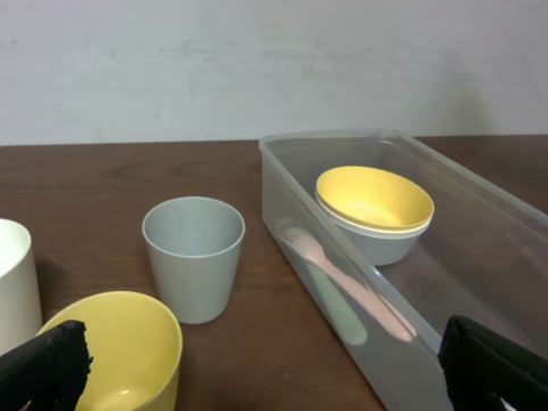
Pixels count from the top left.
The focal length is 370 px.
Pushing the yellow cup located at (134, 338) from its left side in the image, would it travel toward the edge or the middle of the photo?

the middle

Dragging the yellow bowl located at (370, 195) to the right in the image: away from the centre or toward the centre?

away from the centre

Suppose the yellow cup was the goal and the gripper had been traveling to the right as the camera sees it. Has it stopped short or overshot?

overshot

